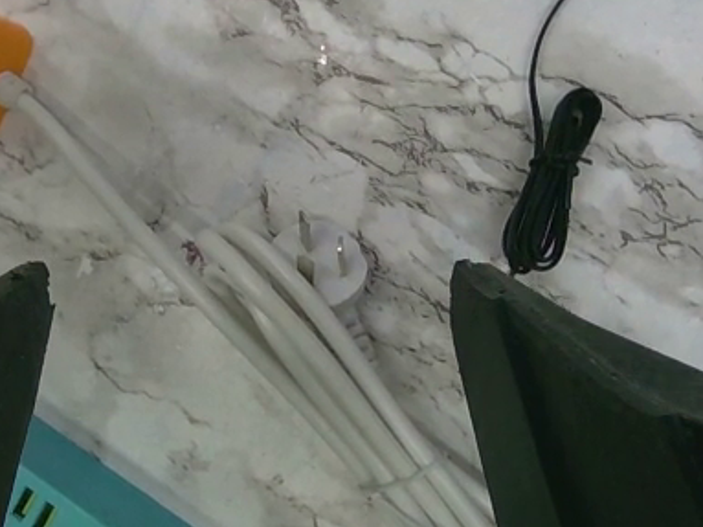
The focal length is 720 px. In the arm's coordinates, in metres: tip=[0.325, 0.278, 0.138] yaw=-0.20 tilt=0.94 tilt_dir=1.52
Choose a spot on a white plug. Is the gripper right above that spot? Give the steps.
White plug: at (327, 256)
Where the gripper would land: (323, 259)
Error right in the image ≈ 0.002 m
Error up in the image ≈ 0.001 m
Image right, in the arm's axes = (cos(yaw), sin(yaw)) = (cos(-0.20), sin(-0.20)) = (0.980, -0.199)
Image up, in the arm's axes = (-sin(yaw), cos(yaw)) = (0.199, 0.980)
Move = error right · image right + error up · image up = 0.002 · (0.980, -0.199) + 0.001 · (0.199, 0.980) = (0.002, 0.001) m
New position = tip + move = (0.325, 0.278) + (0.002, 0.001) = (0.327, 0.279) m
Distance to move = √(0.002² + 0.001²) = 0.002 m
Lined up (within 0.02 m)? 0.002 < 0.02, so yes
